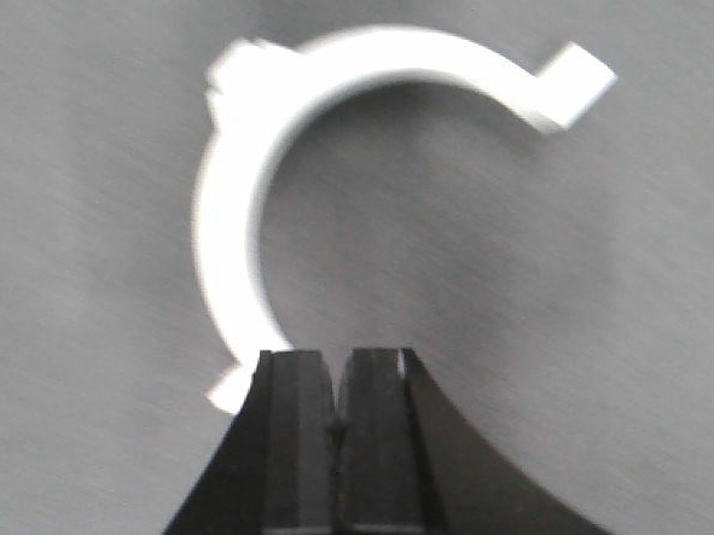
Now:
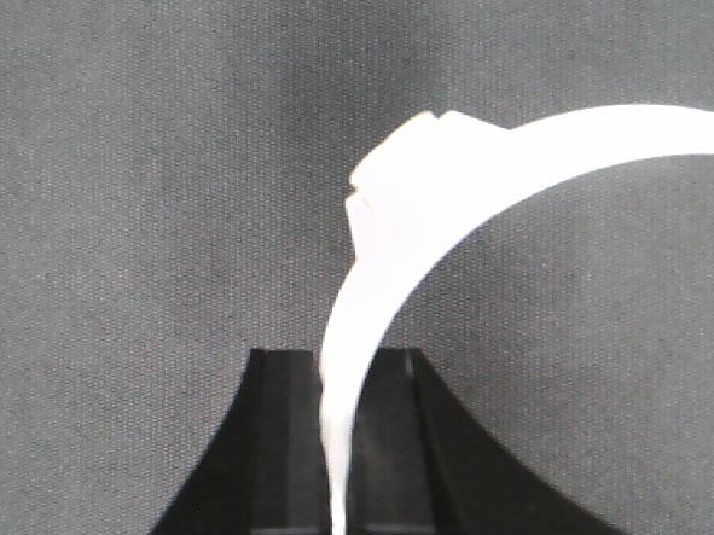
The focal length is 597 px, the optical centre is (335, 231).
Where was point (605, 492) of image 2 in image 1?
[579, 453]
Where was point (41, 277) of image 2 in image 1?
out of view
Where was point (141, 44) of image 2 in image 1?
out of view
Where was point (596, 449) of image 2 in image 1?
[567, 406]
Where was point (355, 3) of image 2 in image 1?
out of view
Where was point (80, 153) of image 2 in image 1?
out of view
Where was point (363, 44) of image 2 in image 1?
out of view
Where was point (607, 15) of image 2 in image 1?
out of view
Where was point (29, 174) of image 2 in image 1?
out of view
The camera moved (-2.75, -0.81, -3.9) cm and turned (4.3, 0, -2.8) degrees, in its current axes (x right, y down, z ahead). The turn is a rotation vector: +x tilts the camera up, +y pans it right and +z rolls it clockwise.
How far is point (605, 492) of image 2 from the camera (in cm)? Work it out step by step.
In image 1: (579, 453)
Lens distortion: small
Without the rotation = (579, 453) rotated by (-4.3, 0, 2.8) degrees = (574, 518)
Parallax in x = 574 − 605 = -31 px
Pixels from centre = 574 − 335 = 239 px
Depth = (focal length × move right − pixels from centre × move ahead) / parallax = (597 × (-2.75) − 239 × (-3.9)) / (-31) = (-1641.75 − (-932.1)) / (-31) = -709.65 / (-31) = 22.9 cm
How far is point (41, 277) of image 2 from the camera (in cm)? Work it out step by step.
In image 1: out of view, so can't triangulate
Depth ≈ 25.5 cm
